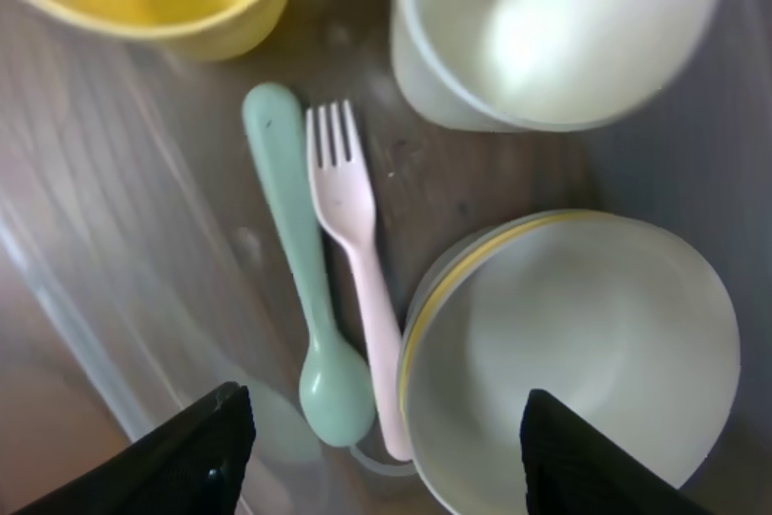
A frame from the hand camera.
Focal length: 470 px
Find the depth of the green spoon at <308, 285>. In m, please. 0.198 m.
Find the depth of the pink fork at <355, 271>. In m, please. 0.197 m.
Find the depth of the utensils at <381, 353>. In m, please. 0.199 m.
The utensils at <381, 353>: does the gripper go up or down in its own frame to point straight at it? Down.
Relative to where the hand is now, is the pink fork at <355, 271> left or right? Left.
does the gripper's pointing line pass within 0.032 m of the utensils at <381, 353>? No.
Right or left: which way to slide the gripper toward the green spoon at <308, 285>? Left.
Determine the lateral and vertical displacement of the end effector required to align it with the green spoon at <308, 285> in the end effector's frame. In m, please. Left 0.031 m / down 0.023 m.
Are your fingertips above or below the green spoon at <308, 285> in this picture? Below.
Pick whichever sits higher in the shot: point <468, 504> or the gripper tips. The gripper tips.
